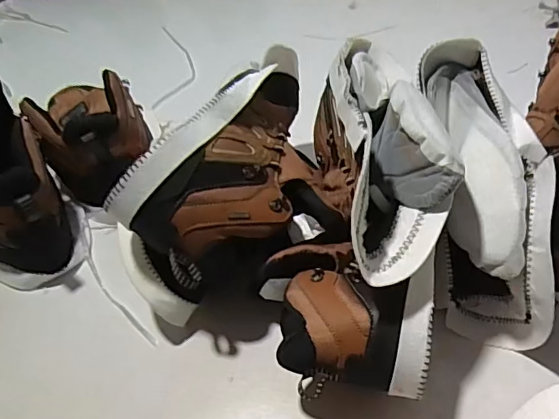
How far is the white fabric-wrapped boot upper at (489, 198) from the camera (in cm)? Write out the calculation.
Opposite edges: (475, 39), (509, 349)
Actual span ≈ 28.3 cm
Span in pixels = √((509 − 475)² + (349 − 39)²) = 312 px
Focal length ≈ 510 px
Distance = focal length × actual span / span in pixels = 510 × 28.3 / 312 = 46.3 cm
